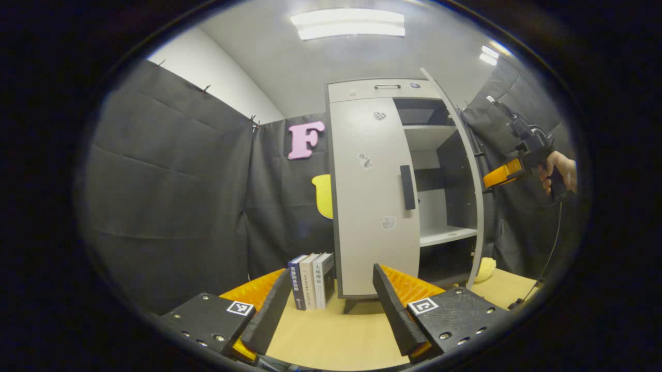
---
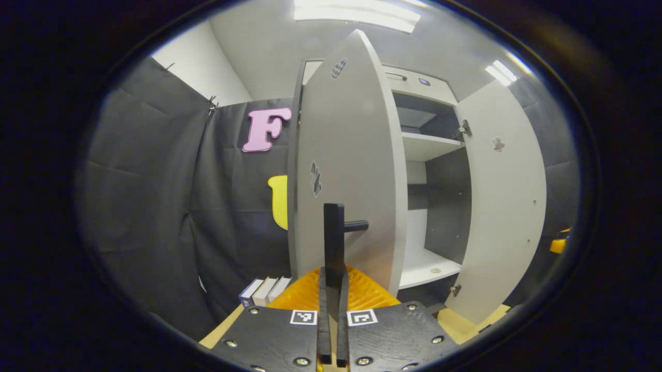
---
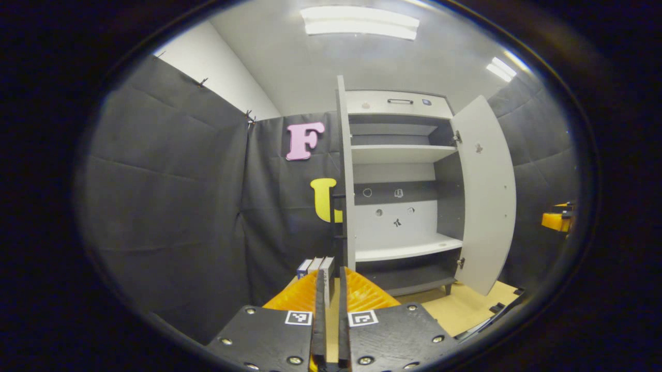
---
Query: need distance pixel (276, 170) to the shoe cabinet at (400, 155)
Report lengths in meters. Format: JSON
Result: {"estimate_m": 0.831}
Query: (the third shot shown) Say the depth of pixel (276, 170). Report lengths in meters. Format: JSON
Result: {"estimate_m": 1.121}
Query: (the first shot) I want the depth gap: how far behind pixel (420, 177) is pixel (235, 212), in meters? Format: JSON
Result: {"estimate_m": 0.228}
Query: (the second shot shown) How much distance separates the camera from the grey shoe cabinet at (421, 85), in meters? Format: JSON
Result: {"estimate_m": 0.348}
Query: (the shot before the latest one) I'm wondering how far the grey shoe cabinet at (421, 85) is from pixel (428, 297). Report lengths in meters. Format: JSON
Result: {"estimate_m": 0.867}
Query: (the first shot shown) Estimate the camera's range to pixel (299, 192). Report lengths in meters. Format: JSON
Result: {"estimate_m": 1.108}
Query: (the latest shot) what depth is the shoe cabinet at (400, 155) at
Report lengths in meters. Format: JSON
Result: {"estimate_m": 0.647}
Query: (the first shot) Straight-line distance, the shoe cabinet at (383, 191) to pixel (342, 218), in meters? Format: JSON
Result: {"estimate_m": 0.161}
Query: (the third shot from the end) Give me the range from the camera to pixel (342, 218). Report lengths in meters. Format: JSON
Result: {"estimate_m": 0.513}
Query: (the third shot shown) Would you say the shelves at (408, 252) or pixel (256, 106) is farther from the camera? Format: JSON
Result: {"estimate": "pixel (256, 106)"}
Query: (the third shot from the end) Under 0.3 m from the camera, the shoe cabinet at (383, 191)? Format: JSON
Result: {"estimate": false}
